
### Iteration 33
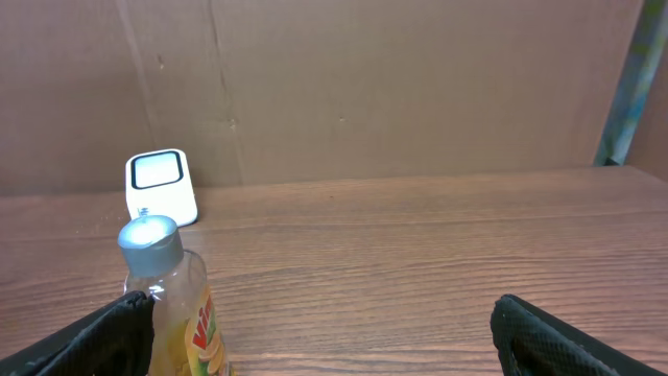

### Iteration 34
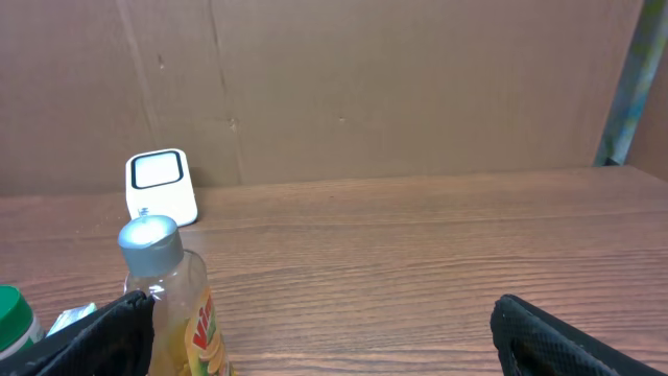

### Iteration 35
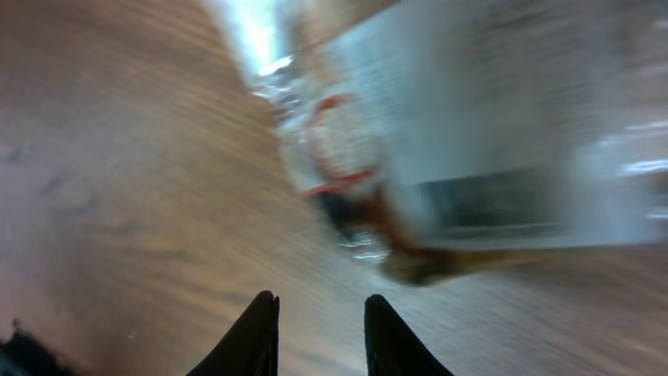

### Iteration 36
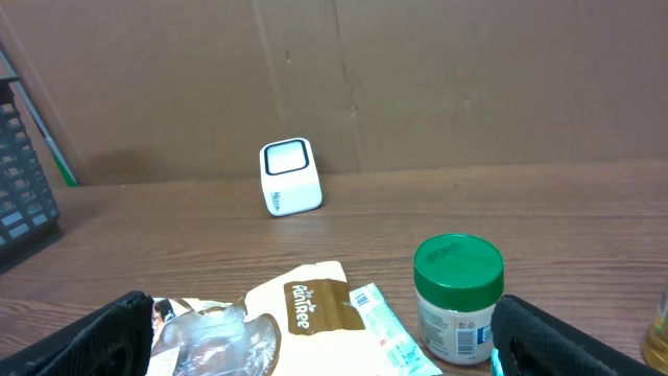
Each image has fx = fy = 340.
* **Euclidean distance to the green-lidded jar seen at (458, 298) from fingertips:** 17.1 centimetres.
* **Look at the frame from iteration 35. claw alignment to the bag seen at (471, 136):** Right 3.7 centimetres, up 4.6 centimetres.
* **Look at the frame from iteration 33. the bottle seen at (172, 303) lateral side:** Left.
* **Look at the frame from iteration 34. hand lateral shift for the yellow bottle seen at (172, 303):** Left 8.9 centimetres.
